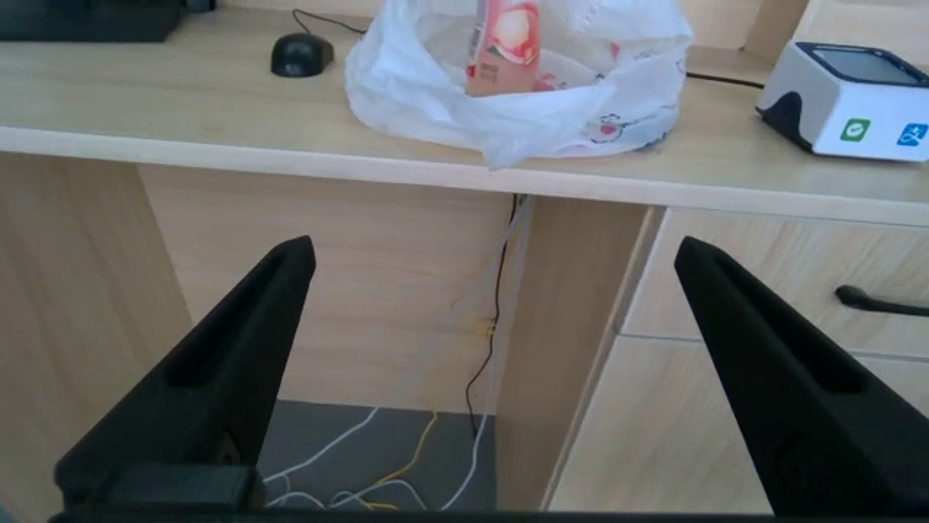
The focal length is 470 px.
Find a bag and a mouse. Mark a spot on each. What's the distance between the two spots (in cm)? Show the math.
Bag: at (601, 109), depth ≈ 30.8 cm
Mouse: at (301, 55), depth ≈ 45.7 cm
Offset across the image ≈ 26.8 cm
Depth offset = 45.7 − 30.8 = 14.9 cm
Distance = √(offset across the image² + depth offset²) = √(26.8² + 14.9²) = 30.7 cm
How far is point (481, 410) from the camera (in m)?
1.194
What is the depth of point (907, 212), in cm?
32.9
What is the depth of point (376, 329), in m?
1.059
